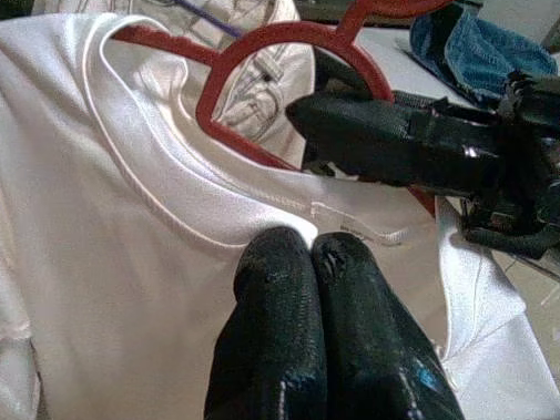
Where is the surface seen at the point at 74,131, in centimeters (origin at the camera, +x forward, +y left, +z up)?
(18.0, 8.3, 3.2)

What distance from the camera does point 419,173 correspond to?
0.500 ft

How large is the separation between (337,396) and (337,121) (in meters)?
0.109

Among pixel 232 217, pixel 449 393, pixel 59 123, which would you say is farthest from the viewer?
pixel 59 123

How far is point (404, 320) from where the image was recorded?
6.8 cm

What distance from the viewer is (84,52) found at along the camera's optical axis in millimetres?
169

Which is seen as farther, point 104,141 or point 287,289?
point 104,141

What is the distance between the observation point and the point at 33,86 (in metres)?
0.190

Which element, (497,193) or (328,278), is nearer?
(328,278)

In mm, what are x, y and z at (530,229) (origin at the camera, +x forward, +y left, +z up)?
(143, -79, -6)

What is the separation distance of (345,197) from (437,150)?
3.4 cm

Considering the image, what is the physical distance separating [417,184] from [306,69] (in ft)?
1.223

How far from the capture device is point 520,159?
143 millimetres

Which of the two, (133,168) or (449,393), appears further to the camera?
(133,168)

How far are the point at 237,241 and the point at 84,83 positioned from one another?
97mm

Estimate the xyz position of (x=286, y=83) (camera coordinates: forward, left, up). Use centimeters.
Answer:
(50.8, -0.7, 14.1)

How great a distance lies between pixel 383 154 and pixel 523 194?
45 millimetres

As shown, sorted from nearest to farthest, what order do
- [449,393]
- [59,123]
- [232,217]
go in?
[449,393] < [232,217] < [59,123]

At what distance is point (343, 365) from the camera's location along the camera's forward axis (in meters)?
0.062

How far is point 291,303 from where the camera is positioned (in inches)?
2.64

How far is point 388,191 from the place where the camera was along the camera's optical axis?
16.4 centimetres

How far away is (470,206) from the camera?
0.504ft
